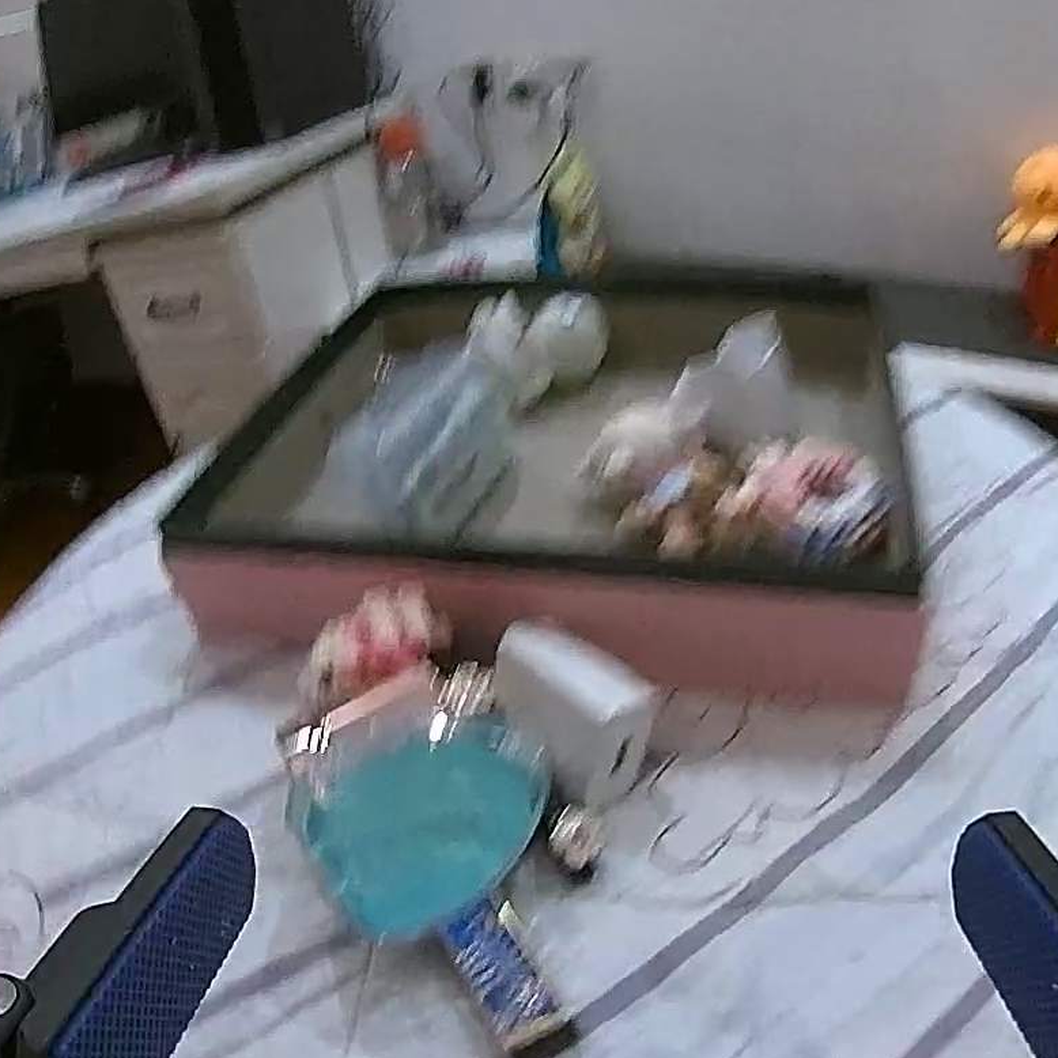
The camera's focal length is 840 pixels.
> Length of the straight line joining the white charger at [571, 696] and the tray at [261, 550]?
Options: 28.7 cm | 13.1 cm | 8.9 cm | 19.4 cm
13.1 cm
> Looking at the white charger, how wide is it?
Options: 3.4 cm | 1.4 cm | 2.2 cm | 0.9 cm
3.4 cm
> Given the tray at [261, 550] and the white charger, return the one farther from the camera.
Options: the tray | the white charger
the tray
